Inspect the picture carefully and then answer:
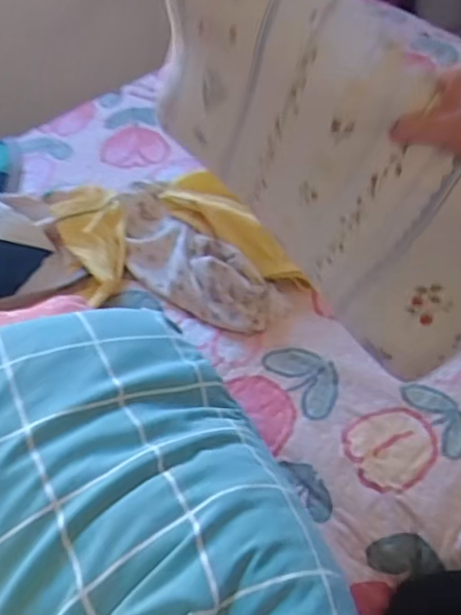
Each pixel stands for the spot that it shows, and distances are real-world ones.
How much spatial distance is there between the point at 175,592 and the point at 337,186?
0.38 metres

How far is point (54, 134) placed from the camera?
1315 mm

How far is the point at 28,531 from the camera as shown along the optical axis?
18.95 inches

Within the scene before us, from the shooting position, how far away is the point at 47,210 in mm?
1075

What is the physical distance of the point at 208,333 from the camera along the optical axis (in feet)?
3.26

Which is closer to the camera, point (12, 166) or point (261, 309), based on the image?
point (261, 309)

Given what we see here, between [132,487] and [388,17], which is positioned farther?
[388,17]

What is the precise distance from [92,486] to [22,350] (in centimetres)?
18.1

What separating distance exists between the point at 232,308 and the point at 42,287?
325mm

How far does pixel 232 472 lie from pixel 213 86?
16.27 inches

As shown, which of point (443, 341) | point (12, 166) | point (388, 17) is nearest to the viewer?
point (443, 341)

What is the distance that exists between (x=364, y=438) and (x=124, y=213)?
56.3 centimetres

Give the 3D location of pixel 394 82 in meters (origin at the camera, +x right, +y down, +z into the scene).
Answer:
(0.135, -0.185, 0.489)

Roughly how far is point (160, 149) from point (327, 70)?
2.756ft

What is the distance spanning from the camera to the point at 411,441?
0.88m

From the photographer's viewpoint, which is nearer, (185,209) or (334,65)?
(334,65)

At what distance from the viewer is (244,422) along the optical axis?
2.044ft

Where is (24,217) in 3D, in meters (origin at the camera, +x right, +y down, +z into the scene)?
(-0.356, -0.157, 1.048)

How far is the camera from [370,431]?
2.934 feet

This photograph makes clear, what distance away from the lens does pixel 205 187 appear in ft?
3.55

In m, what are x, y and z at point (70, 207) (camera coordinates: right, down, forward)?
(-0.287, -0.180, 1.084)

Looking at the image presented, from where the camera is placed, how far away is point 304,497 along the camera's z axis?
841mm

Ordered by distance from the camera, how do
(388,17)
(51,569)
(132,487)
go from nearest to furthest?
(51,569) → (132,487) → (388,17)
